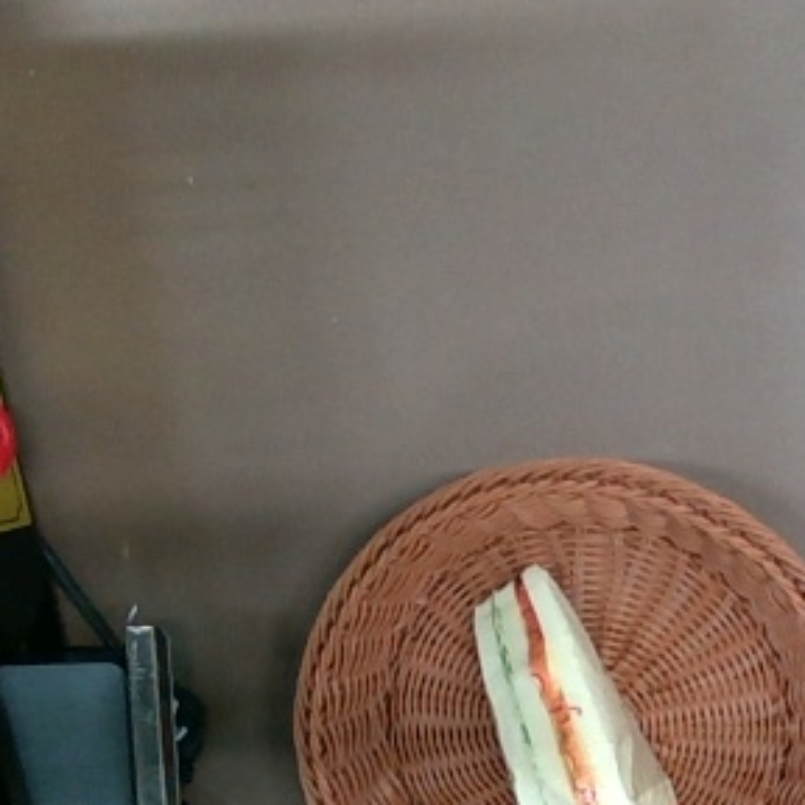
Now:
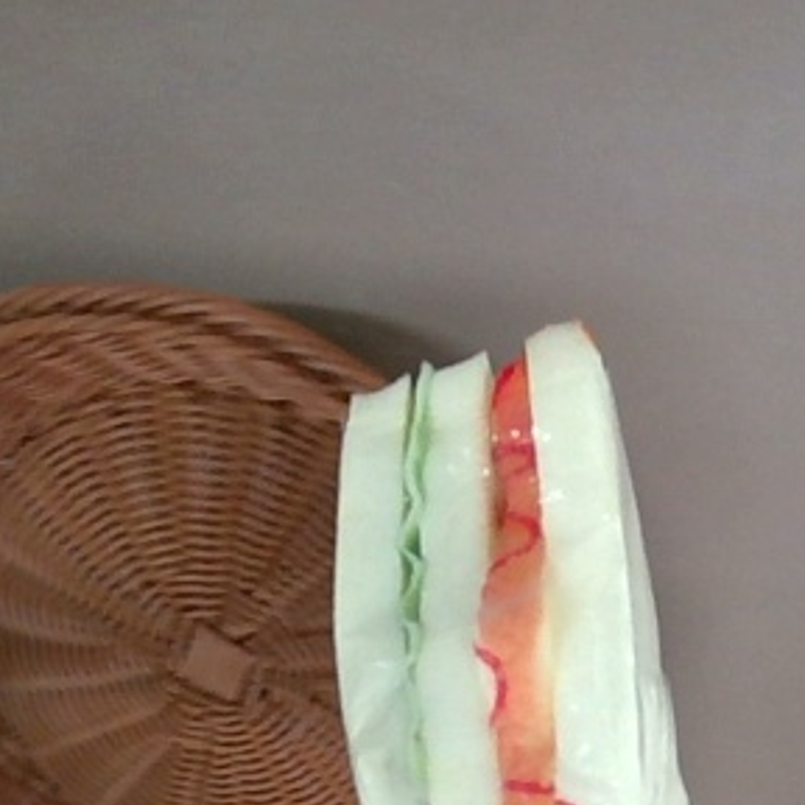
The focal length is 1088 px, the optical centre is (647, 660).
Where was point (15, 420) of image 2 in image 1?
[438, 568]
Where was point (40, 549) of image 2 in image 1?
[448, 660]
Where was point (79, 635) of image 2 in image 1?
[476, 721]
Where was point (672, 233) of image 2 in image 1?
out of view
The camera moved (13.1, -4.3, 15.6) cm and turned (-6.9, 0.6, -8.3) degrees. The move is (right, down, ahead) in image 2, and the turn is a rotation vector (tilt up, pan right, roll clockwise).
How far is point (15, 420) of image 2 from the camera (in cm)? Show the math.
Match in image 1: (438, 568)
Lens distortion: small
With the camera's turn undone = (438, 568) rotated by (6.9, -0.6, 8.3) degrees = (447, 403)
Disparity in x = 447 - 15 = 432 px
Pixels from centre = 447 - 647 = -200 px
Depth = (focal length * move right - pixels from centre * move ahead) / disparity = (1088 * 13.1 - (-200) * 15.6) / 432 = (14252.8 - (-3120)) / 432 = 17372.8 / 432 = 40.2 cm
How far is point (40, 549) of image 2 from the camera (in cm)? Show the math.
Match in image 1: (448, 660)
Lens distortion: small
With the camera's turn undone = (448, 660) rotated by (6.9, -0.6, 8.3) degrees = (446, 499)
Disparity in x = 446 - 40 = 406 px
Pixels from centre = 446 - 647 = -201 px
Depth = (focal length * move right - pixels from centre * move ahead) / disparity = (1088 * 13.1 - (-201) * 15.6) / 406 = (14252.8 - (-3135.6)) / 406 = 17388.4 / 406 = 42.8 cm
